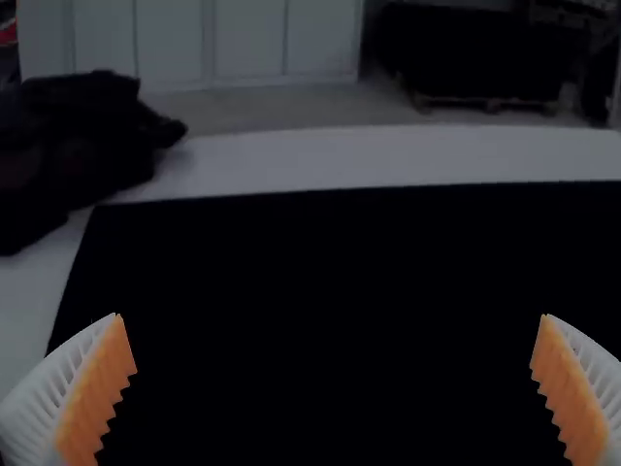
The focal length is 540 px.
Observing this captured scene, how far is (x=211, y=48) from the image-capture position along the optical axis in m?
3.165

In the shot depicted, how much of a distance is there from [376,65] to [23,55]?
2.664 m

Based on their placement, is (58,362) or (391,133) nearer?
(58,362)

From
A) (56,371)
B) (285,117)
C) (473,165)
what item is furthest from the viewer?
(285,117)

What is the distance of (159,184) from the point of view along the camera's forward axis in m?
0.837

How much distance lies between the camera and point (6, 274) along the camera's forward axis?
62.4cm

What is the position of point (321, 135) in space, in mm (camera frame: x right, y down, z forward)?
(-33, -205, 1012)

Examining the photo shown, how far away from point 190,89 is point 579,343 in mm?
3555

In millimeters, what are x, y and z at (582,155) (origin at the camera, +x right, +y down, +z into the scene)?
(525, -187, 1028)

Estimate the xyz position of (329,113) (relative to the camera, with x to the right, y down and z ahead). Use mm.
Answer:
(-55, -763, 3084)

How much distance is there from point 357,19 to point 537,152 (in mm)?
2539

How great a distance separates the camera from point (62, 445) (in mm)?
80

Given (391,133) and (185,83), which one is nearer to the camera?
(391,133)

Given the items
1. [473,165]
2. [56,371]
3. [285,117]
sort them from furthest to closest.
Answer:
1. [285,117]
2. [473,165]
3. [56,371]

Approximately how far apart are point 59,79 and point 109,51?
2.648 m

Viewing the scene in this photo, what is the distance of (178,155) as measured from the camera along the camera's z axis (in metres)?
0.924

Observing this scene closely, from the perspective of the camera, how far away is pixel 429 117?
310.5cm

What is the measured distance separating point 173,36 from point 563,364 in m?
3.446

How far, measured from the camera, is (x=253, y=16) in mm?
3078

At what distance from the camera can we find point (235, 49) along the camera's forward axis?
3209 mm

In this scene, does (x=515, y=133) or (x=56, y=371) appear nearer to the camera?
(x=56, y=371)

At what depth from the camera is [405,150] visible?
97.4 cm

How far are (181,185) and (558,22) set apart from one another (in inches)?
146.09
